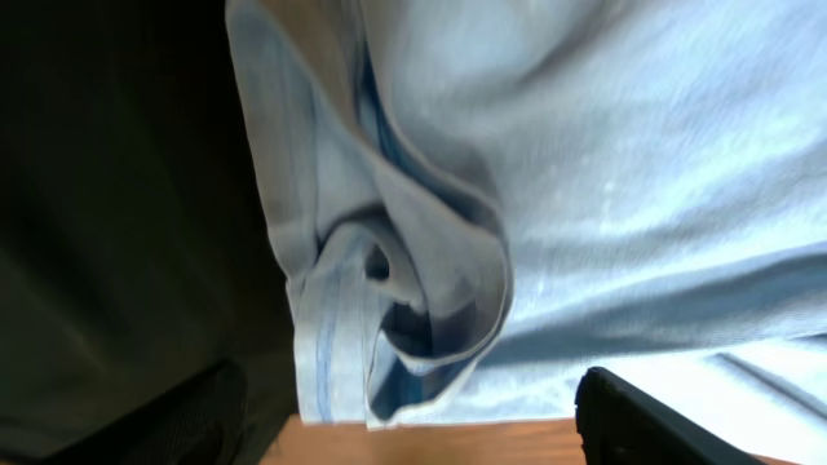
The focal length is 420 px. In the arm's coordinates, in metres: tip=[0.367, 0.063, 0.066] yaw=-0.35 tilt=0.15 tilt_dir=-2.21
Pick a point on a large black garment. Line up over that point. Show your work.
Large black garment: pixel (142, 282)
Spot straight below the gripper: (419, 255)
Error right in the picture ≈ -0.101 m
Error up in the picture ≈ -0.020 m
Picture right, in the arm's axes = (cos(yaw), sin(yaw)) = (cos(-0.35), sin(-0.35)) = (0.939, -0.343)
Picture up, in the arm's axes = (-sin(yaw), cos(yaw)) = (0.343, 0.939)
Move = error right · picture right + error up · picture up = -0.101 · (0.939, -0.343) + (-0.020) · (0.343, 0.939) = (-0.102, 0.016) m
Goal = tip + move = (0.367, 0.063) + (-0.102, 0.016) = (0.265, 0.079) m
Length of the move = √((-0.102)² + 0.016²) = 0.103 m
Lined up already (within 0.02 m)? 0.103 ≥ 0.02, so no
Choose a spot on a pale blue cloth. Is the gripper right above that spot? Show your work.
Pale blue cloth: pixel (446, 193)
Spot straight below the gripper: (419, 255)
Error right in the picture ≈ 0.008 m
Error up in the picture ≈ 0.021 m
Picture right, in the arm's axes = (cos(yaw), sin(yaw)) = (cos(-0.35), sin(-0.35)) = (0.939, -0.343)
Picture up, in the arm's axes = (-sin(yaw), cos(yaw)) = (0.343, 0.939)
Move = error right · picture right + error up · picture up = 0.008 · (0.939, -0.343) + 0.021 · (0.343, 0.939) = (0.015, 0.017) m
Goal = tip + move = (0.367, 0.063) + (0.015, 0.017) = (0.382, 0.080) m
Length of the move = √(0.015² + 0.017²) = 0.023 m
Lined up (within 0.02 m)? 0.023 ≥ 0.02, so no
